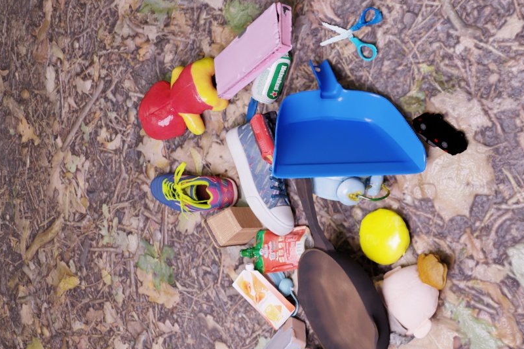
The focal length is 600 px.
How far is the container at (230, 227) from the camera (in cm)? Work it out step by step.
Opposite edges: (211, 238), (255, 215)
Physical span across the view ~ 9.6 cm
Span in the image = sqrt((255 - 211)**2 + (238 - 215)**2) = 50 px
Distance = focal length * physical span / span in the image = 600 * 9.6 / 50 = 115.2 cm
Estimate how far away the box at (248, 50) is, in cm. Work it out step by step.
Opposite edges: (216, 86), (291, 17)
Physical span across the view ~ 18.7 cm
Span in the image = sqrt((291 - 216)**2 + (86 - 17)**2) = 102 px
Distance = focal length * physical span / span in the image = 600 * 18.7 / 102 = 110.0 cm
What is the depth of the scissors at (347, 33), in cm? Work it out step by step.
Opposite edges: (321, 23), (379, 22)
Physical span across the view ~ 9.8 cm
Span in the image = sqrt((379 - 321)**2 + (23 - 22)**2) = 58 px
Distance = focal length * physical span / span in the image = 600 * 9.8 / 58 = 101.4 cm
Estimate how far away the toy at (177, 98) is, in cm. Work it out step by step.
Opposite edges: (144, 131), (229, 101)
Physical span across the view ~ 18.7 cm
Span in the image = sqrt((229 - 144)**2 + (131 - 101)**2) = 90 px
Distance = focal length * physical span / span in the image = 600 * 18.7 / 90 = 124.7 cm
